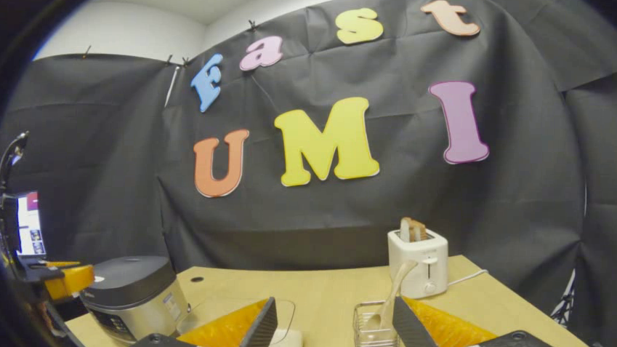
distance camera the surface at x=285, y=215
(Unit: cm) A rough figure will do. 84cm.
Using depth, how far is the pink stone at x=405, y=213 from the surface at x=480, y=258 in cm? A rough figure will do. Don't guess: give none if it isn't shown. none
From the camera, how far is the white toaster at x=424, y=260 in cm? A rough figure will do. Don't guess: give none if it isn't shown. 45cm.
